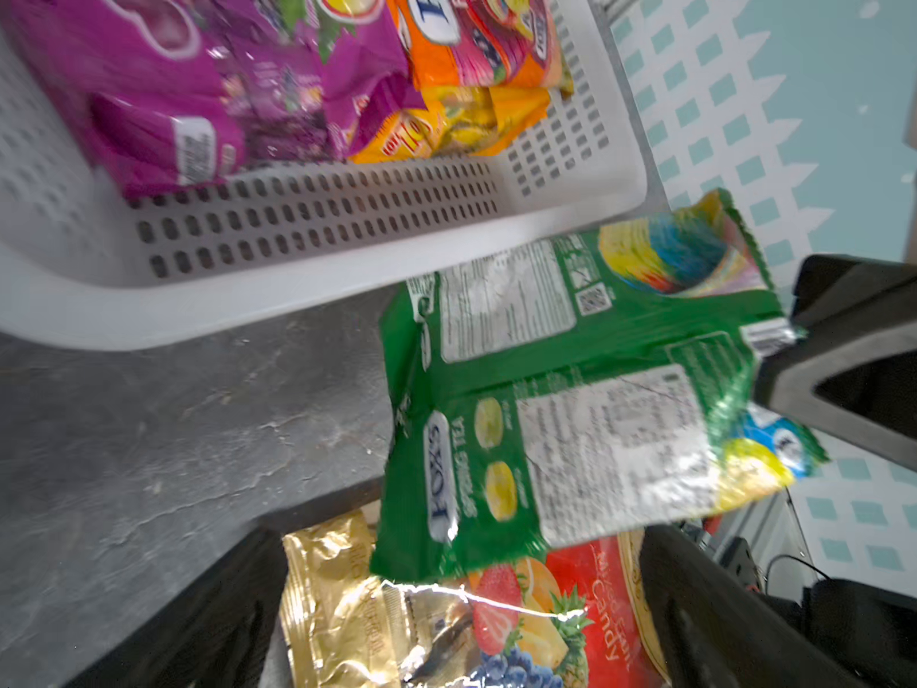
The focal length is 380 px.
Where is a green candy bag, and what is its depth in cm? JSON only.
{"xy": [572, 352], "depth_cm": 15.3}
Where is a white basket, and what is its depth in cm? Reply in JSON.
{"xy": [18, 196], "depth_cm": 10.5}
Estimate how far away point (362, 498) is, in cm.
21.6
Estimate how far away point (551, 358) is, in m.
0.155
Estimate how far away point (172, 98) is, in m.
0.143
